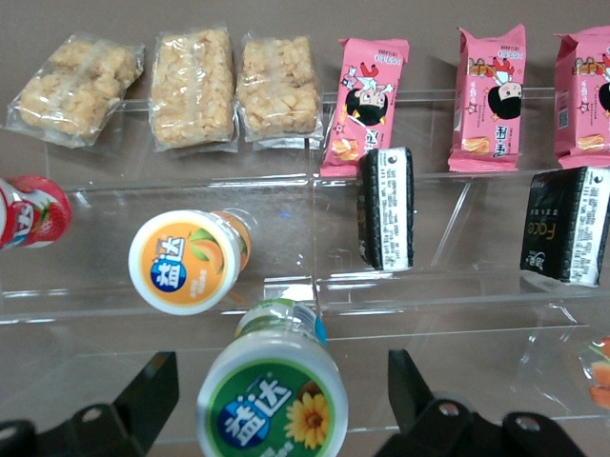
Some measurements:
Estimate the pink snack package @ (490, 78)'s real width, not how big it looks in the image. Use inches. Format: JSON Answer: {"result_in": 2}
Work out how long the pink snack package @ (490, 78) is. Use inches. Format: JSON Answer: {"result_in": 4}
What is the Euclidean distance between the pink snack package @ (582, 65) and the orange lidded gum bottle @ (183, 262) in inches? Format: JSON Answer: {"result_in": 13}
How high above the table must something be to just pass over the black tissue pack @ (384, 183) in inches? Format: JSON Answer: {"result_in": 6}
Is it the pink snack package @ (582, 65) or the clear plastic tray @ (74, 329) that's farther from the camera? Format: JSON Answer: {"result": "clear plastic tray"}
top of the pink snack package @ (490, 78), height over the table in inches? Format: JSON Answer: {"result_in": 3}
